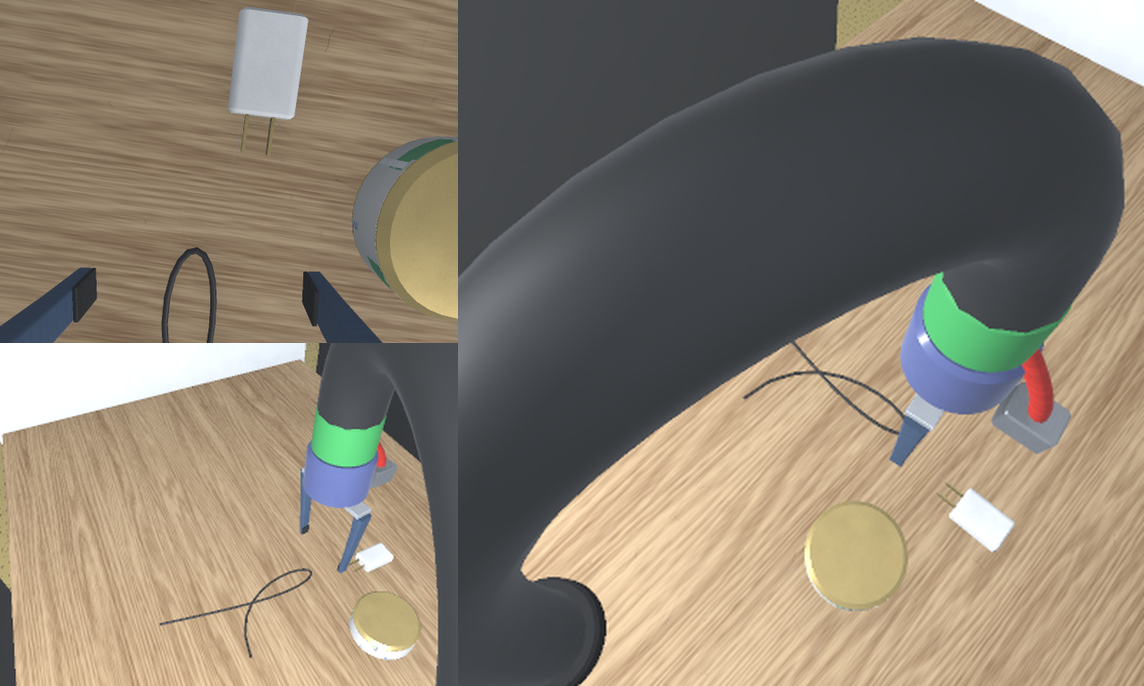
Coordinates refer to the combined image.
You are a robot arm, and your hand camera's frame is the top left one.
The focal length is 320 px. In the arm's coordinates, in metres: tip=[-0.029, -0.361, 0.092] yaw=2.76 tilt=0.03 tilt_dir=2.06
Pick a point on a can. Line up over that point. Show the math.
Can: at (413, 224)
Going straight down, the gripper lands at: (207, 234)
Error right in the picture ≈ 0.091 m
Error up in the picture ≈ 0.017 m
Picture right, in the arm's axes = (cos(yaw), sin(yaw)) = (cos(2.76), sin(2.76)) = (-0.928, 0.372)
Picture up, in the arm's axes = (-sin(yaw), cos(yaw)) = (-0.372, -0.928)
Move = error right · picture right + error up · picture up = 0.091 · (-0.928, 0.372) + 0.017 · (-0.372, -0.928) = (-0.091, 0.018) m
New position = tip + move = (-0.029, -0.361) + (-0.091, 0.018) = (-0.120, -0.343) m
Length of the move = √((-0.091)² + 0.018²) = 0.093 m
Already lined up (within 0.02 m)? 0.093 ≥ 0.02, so no
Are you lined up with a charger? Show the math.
Charger: at (267, 66)
Going straight down, the gripper lands at: (207, 234)
Error right in the picture ≈ 0.028 m
Error up in the picture ≈ 0.086 m
Picture right, in the arm's axes = (cos(yaw), sin(yaw)) = (cos(2.76), sin(2.76)) = (-0.928, 0.372)
Picture up, in the arm's axes = (-sin(yaw), cos(yaw)) = (-0.372, -0.928)
Move = error right · picture right + error up · picture up = 0.028 · (-0.928, 0.372) + 0.086 · (-0.372, -0.928) = (-0.058, -0.069) m
New position = tip + move = (-0.029, -0.361) + (-0.058, -0.069) = (-0.087, -0.430) m
Length of the move = √((-0.058)² + (-0.069)²) = 0.090 m
Lined up (within 0.02 m)? 0.090 ≥ 0.02, so no
